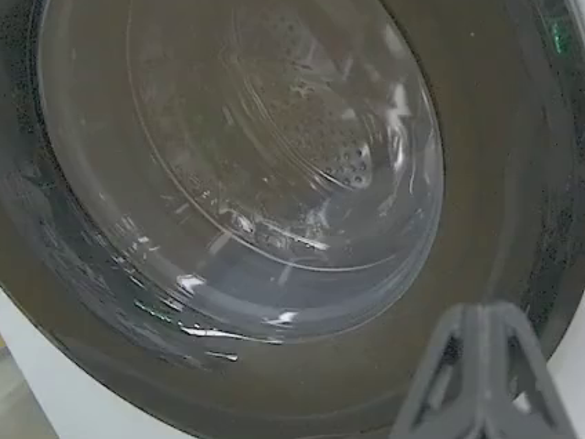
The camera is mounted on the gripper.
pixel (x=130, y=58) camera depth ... 0.528m
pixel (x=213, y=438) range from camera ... 0.561m
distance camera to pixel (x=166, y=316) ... 0.567m
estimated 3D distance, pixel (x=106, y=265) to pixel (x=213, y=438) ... 0.159m
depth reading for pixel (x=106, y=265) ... 0.576m
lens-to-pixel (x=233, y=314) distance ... 0.570m
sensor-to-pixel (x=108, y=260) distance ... 0.579m
